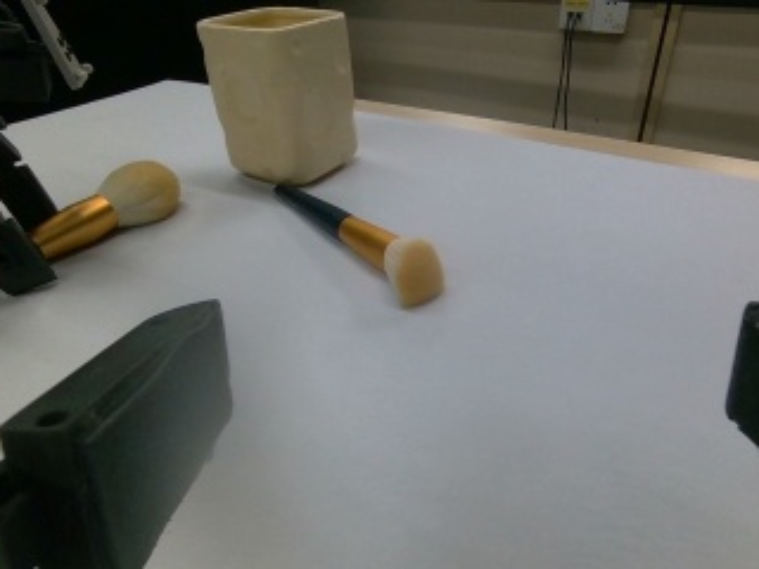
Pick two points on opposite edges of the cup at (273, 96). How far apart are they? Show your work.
True size ≈ 9.6 cm
Opposite edges: (215, 103), (352, 88)
Size in pixels = √((352 − 215)² + (103 − 88)²) = 138 px
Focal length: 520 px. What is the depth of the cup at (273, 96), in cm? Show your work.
Distance = focal length × true size / size in pixels = 520 × 9.6 / 138 = 36.2 cm
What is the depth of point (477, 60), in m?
1.520
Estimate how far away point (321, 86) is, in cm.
35.4
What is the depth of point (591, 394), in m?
0.212
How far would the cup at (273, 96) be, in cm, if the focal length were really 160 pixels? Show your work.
Distance = focal length × true size / size in pixels = 160 × 9.6 / 138 = 11.1 cm
